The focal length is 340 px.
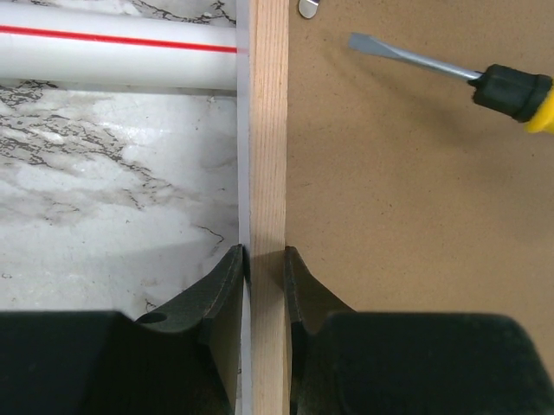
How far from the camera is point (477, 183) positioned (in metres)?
0.18

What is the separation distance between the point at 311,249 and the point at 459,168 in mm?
90

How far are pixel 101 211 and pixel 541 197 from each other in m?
0.24

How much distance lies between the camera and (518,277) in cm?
20.7

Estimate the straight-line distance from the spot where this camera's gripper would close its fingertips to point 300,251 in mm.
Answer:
19

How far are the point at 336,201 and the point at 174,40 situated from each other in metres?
0.10

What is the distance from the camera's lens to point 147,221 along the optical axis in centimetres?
15.9

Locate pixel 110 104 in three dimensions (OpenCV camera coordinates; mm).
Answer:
(-74, -47, 147)

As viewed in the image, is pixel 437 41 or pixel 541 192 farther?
pixel 541 192

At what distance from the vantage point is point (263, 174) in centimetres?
12.9

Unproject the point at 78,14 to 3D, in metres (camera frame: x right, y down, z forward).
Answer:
(-0.073, -0.071, 0.121)

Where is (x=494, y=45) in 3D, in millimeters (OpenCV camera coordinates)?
(106, -82, 165)

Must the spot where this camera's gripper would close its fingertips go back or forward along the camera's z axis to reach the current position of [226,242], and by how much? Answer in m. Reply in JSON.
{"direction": "forward", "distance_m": 0.024}

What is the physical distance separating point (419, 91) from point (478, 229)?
0.284 ft

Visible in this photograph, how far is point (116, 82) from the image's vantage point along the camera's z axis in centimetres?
13.4

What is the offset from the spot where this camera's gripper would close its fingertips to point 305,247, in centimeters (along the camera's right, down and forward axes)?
(1.9, -0.2, 1.0)

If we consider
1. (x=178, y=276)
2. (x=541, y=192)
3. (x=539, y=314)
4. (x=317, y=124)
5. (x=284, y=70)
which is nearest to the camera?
(x=284, y=70)

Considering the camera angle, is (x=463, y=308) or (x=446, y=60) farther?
(x=463, y=308)

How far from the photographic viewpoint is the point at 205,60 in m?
0.13

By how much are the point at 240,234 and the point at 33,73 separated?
101 millimetres

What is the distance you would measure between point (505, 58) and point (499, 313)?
5.85 inches

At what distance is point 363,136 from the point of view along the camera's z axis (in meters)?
0.15

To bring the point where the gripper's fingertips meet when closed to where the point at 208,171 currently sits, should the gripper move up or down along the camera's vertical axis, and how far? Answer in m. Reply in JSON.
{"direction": "up", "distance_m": 0.038}

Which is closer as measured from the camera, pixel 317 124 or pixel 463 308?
pixel 317 124

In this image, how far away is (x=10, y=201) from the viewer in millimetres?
140

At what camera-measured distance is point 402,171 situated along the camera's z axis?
0.17 m

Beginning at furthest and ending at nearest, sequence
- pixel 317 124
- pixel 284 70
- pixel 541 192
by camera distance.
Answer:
pixel 541 192, pixel 317 124, pixel 284 70
